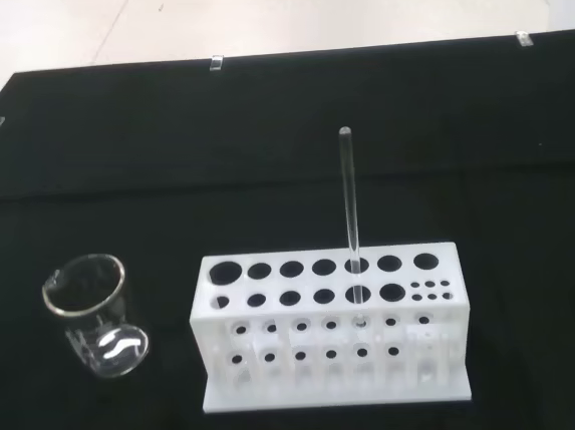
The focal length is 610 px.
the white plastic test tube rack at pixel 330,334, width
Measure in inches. 5.3 in
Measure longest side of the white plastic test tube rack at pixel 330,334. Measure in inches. 9.0 in
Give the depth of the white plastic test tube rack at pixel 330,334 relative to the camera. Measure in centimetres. 52.4 cm
